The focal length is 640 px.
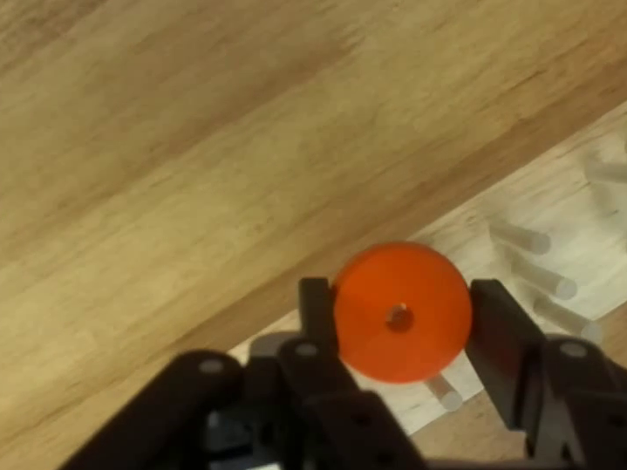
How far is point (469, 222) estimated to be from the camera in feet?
0.65

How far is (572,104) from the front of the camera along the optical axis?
203 mm

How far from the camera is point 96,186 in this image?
18.9 cm

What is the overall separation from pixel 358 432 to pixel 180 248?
0.375 ft

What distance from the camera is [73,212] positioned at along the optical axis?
18.9 cm

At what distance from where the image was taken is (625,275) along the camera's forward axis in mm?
204

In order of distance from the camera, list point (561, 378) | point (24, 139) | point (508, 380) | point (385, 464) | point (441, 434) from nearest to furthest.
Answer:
point (385, 464) < point (561, 378) < point (508, 380) < point (24, 139) < point (441, 434)

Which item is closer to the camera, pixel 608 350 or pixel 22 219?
pixel 22 219

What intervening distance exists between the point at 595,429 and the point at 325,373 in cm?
4.5

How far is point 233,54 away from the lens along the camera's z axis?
189 millimetres

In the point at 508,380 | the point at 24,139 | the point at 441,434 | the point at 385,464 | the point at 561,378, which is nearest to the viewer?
the point at 385,464

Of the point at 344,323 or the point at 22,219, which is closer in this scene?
the point at 344,323

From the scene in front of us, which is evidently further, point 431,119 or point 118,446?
point 431,119

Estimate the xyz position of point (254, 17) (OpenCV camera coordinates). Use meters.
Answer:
(-0.018, -0.064, 0.188)

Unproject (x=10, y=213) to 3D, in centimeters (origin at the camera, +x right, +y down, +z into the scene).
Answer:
(-9.1, -0.7, 18.7)

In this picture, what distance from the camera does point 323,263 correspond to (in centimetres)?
20.1

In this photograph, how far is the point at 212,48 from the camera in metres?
0.19

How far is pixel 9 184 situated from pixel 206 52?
70 mm

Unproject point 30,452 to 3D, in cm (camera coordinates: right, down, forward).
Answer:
(-9.0, 6.9, 19.8)

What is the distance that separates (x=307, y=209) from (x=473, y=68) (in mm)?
66

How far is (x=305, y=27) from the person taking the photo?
19.0 centimetres

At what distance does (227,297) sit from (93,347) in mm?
44

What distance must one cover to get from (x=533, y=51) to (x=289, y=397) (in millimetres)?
140
